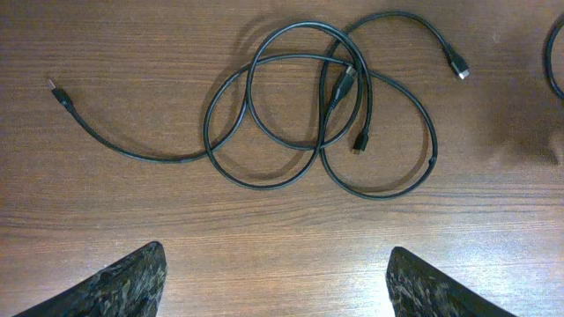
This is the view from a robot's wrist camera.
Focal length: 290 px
1. Compared with the jaws, is the small plug at <59, 93> on the left or the right?
left
2. How far is the small plug at <59, 93> in front of your fingers, counting only the gripper's forward direction, in cm? Round it. Just the number.
24
